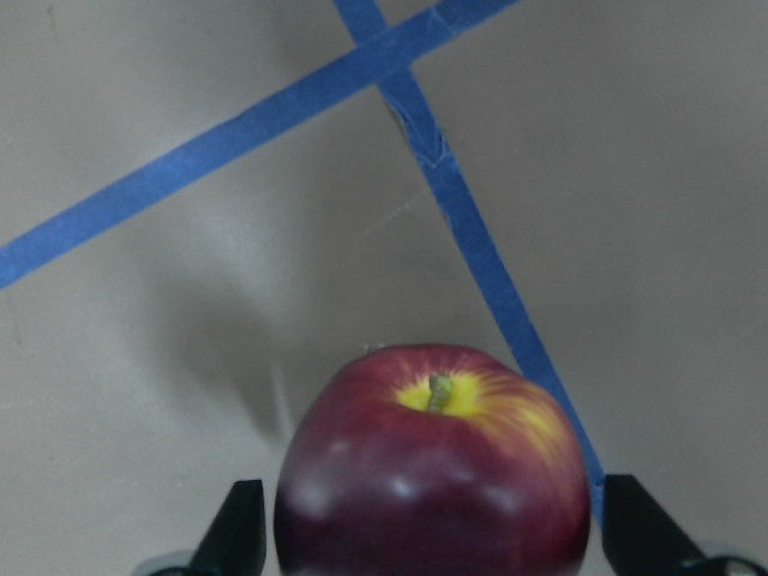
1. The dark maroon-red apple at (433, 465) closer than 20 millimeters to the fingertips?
No.
